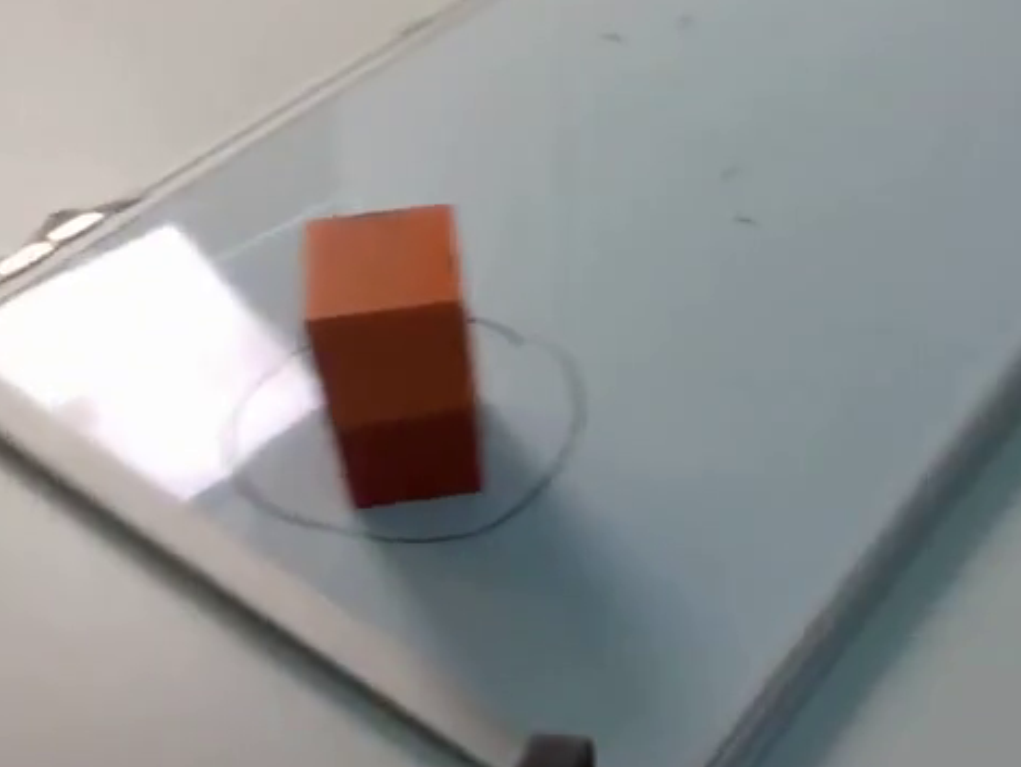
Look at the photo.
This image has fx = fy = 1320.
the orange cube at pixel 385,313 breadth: 48 millimeters.
